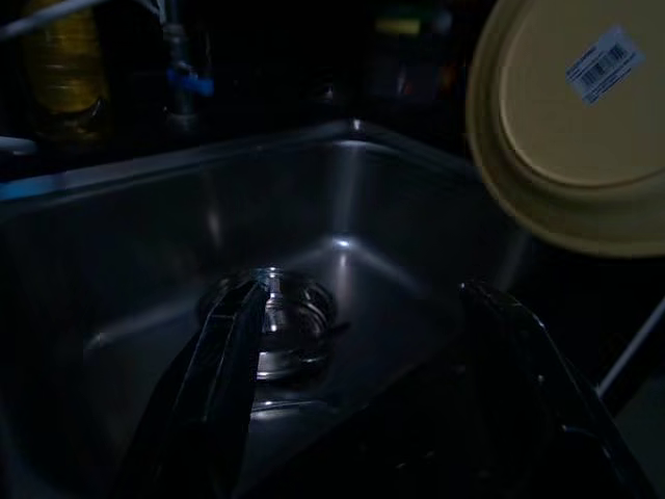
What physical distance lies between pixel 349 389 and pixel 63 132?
432mm

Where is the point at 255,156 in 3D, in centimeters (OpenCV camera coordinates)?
(-10.0, -11.7, 55.0)

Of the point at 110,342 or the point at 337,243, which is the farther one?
the point at 337,243

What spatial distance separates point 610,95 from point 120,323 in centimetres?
52.2

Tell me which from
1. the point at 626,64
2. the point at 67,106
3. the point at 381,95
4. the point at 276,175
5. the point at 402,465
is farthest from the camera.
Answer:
the point at 381,95

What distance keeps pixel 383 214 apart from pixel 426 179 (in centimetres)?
9.2

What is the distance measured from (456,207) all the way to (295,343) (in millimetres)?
272

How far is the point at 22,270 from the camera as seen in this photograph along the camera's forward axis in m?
0.39

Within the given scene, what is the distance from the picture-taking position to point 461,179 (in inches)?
21.19

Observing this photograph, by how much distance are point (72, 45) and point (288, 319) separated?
0.39m

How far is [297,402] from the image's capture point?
0.47 metres

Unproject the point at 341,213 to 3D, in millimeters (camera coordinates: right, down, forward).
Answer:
(15, -51, 661)

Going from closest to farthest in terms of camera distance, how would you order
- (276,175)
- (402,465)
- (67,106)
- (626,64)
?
(402,465)
(626,64)
(67,106)
(276,175)

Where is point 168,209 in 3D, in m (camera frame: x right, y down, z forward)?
(-0.193, -0.044, 0.499)

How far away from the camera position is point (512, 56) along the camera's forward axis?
0.913 ft

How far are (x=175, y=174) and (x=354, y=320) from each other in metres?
0.30

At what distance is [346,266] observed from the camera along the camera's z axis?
0.66 metres

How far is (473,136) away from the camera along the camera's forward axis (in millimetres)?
308

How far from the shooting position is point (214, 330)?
83mm

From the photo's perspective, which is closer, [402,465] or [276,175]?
[402,465]

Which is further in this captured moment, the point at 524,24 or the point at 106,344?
the point at 106,344

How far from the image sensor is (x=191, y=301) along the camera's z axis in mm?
556

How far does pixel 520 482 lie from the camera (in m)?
0.07
